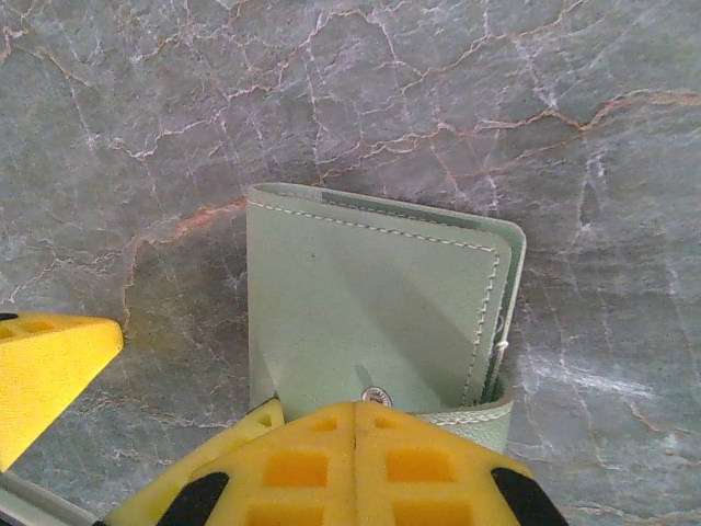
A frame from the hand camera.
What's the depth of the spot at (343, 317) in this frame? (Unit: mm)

around 117 mm

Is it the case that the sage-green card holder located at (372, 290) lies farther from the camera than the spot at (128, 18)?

no

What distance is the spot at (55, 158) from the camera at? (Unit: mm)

around 172 mm

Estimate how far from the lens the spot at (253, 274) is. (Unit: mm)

around 123 mm

